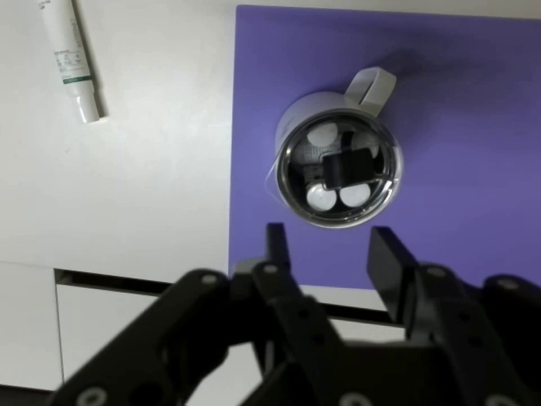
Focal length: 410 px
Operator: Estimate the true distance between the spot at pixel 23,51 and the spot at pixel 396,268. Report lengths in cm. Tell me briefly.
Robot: Just about 36.3cm.
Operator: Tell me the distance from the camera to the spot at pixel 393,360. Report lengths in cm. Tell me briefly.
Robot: I'd say 9.3cm.
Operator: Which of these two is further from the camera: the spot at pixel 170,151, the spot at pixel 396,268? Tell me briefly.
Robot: The spot at pixel 170,151 is the farther one.
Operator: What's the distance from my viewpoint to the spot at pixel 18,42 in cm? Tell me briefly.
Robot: The camera is 34.6cm from the spot at pixel 18,42.
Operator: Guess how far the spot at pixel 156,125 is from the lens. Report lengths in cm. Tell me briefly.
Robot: Depth: 37.2cm.
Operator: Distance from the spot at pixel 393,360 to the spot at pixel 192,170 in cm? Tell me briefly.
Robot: approx 31.9cm
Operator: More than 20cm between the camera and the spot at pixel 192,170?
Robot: Yes
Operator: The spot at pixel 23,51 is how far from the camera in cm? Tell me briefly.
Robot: Approximately 34.9cm.
